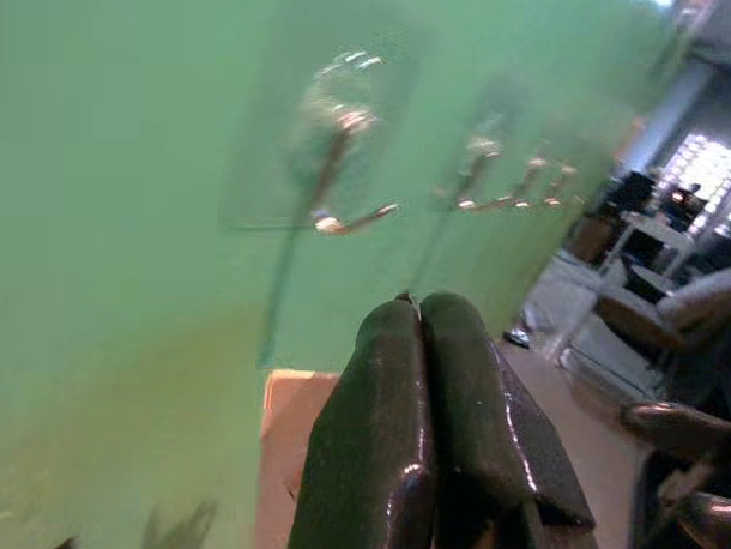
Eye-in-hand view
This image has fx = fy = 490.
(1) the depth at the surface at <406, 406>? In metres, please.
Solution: approx. 0.064 metres
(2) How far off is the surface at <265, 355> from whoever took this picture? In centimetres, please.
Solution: approx. 19.1 centimetres
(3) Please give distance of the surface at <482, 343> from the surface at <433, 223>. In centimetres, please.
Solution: approx. 18.0 centimetres
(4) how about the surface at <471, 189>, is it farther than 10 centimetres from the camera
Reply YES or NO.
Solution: YES
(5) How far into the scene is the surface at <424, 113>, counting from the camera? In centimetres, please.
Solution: approx. 18.0 centimetres
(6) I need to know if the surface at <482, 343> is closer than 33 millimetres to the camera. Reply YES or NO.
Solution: NO
